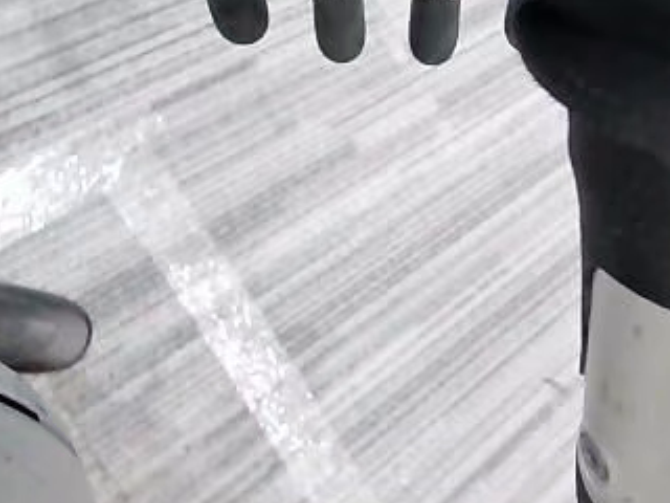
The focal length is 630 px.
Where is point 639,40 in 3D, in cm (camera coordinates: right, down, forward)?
(2.7, -1.9, 5.2)

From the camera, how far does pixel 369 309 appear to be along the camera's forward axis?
0.624m

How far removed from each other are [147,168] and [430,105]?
0.290 meters

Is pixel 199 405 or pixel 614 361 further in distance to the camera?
pixel 199 405

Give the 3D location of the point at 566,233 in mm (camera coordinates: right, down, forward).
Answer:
(270, -21, 708)

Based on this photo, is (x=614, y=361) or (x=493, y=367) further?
(x=493, y=367)

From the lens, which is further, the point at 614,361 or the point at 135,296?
the point at 135,296

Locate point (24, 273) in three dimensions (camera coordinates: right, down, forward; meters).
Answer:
(-0.254, 0.016, 0.555)

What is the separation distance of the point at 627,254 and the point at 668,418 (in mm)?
22

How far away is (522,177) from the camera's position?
0.688 m

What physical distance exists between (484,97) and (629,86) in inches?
26.07

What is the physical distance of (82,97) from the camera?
0.574m

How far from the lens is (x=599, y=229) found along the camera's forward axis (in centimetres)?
7.2

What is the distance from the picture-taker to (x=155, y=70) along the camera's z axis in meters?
0.589

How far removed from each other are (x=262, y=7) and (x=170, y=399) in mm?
450

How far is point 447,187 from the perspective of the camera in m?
0.657

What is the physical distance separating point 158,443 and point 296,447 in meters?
0.119

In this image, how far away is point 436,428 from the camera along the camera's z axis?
63.6cm

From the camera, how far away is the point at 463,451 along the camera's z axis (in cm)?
64.3

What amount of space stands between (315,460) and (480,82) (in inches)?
16.83

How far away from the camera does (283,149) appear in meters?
0.608
